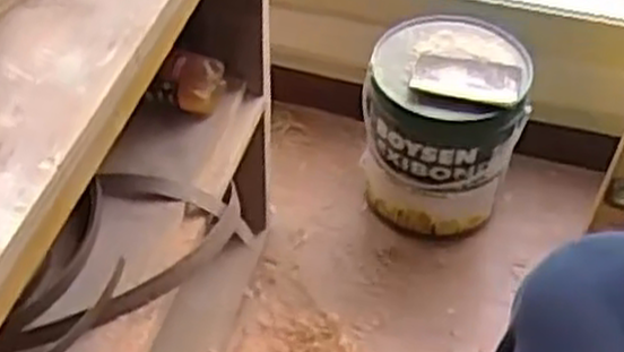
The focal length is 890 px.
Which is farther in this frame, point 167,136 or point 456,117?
point 456,117

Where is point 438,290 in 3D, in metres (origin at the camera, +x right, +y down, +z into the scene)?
(0.144, 0.132, 1.047)

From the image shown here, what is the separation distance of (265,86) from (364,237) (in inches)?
10.48

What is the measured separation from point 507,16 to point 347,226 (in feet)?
1.02

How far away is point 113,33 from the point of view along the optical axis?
57.7cm

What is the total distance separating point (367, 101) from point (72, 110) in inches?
20.71

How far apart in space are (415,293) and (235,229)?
29.1 cm

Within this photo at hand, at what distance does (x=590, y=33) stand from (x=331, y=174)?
34.9 cm

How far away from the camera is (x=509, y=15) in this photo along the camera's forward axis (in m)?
1.05

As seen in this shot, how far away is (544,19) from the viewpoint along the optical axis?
1.04 m

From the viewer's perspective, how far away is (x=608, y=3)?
3.454 feet

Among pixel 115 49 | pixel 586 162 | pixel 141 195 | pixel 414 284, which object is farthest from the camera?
pixel 586 162

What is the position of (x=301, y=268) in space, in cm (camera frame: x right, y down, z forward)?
(-1.3, 10.9, 104.8)

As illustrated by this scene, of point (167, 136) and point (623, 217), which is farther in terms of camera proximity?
point (623, 217)

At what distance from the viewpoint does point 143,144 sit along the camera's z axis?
2.674 feet

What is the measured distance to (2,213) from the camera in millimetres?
471

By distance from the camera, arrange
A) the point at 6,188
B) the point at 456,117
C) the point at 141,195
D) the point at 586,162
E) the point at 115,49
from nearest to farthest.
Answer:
1. the point at 6,188
2. the point at 115,49
3. the point at 141,195
4. the point at 456,117
5. the point at 586,162

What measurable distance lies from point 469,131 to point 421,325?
22.5cm

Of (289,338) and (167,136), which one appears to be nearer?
(167,136)

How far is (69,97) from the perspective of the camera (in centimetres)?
53.1

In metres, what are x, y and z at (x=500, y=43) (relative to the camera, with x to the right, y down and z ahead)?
(0.209, -0.148, 1.015)

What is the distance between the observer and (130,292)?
702 mm

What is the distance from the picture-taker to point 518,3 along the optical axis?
1.07m
